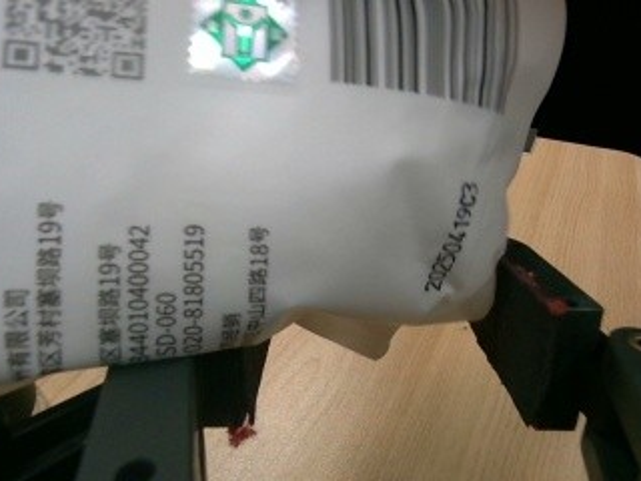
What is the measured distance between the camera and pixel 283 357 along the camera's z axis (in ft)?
0.619

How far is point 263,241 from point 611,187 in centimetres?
30.4

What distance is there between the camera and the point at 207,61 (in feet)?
0.210

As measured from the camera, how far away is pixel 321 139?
0.219 feet

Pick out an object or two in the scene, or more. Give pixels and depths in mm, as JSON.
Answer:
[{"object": "pouch", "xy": [207, 181], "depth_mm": 67}]

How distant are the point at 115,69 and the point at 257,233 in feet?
0.103

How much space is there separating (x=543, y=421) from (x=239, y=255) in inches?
2.41

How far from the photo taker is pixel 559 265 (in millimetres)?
229

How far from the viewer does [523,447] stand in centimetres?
15.3

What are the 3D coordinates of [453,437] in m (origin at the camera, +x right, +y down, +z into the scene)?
(0.049, 0.072, 0.157)

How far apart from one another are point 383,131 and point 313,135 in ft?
0.036

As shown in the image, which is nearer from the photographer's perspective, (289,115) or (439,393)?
(289,115)

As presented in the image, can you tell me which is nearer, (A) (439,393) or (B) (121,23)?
(B) (121,23)

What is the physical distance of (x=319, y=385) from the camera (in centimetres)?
17.7

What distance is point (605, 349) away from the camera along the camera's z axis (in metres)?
0.070

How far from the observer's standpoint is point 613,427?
6.8 centimetres

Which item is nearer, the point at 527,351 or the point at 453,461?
the point at 527,351

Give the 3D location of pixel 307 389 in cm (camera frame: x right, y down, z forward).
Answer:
(-0.5, 6.0, 17.6)
